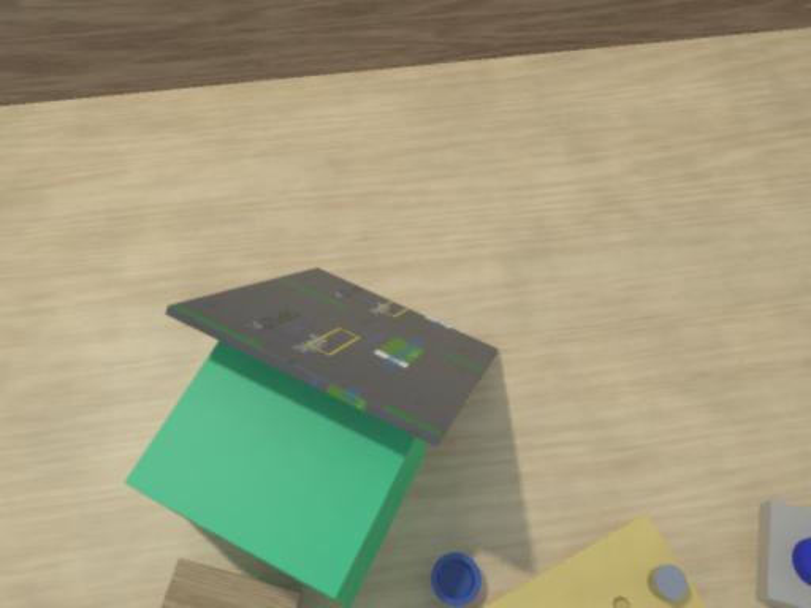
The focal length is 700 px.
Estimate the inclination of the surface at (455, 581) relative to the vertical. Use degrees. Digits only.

90

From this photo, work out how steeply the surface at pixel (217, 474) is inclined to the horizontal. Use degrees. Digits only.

0

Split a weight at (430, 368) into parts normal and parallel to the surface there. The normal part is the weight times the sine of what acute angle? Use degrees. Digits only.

38

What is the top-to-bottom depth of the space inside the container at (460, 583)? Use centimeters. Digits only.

1.1

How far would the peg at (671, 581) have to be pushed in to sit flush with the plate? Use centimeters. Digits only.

1.4

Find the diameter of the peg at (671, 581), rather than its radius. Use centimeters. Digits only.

1.9

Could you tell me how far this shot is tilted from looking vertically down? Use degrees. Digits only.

26

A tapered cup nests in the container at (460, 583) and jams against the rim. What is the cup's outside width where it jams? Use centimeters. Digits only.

2.3

